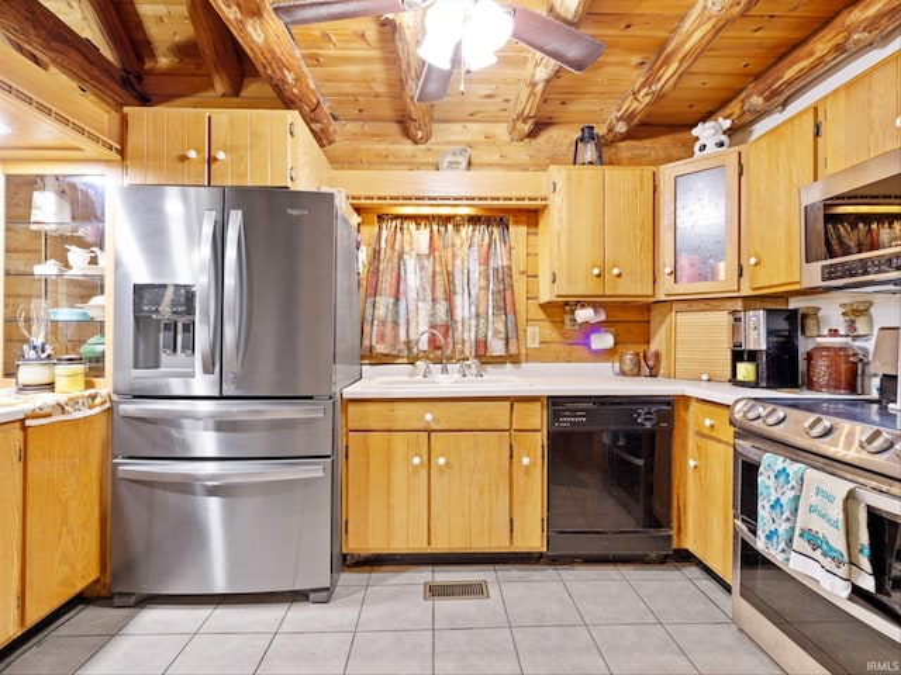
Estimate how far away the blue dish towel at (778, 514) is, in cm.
149.4
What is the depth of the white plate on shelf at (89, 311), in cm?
209.6
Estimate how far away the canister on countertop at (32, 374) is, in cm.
192.0
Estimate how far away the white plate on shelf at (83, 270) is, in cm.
208.6
